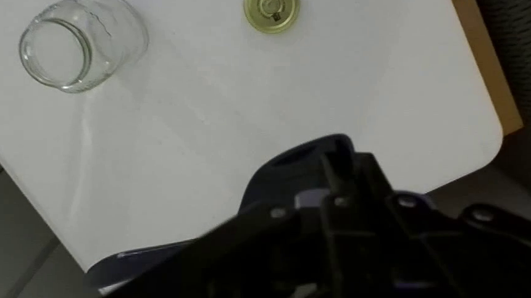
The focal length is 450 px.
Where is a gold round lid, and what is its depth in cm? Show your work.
Position in the image: (271, 4)
Endpoints: (244, 4), (299, 4)
Apparent size = 299 - 244 = 55 px
True size ≈ 6.6 cm
Distance = focal length · true size / apparent size = 450 · 6.6 / 55 = 54.0 cm
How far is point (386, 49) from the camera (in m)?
0.57
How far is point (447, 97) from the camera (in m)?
0.59
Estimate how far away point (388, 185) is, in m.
0.14
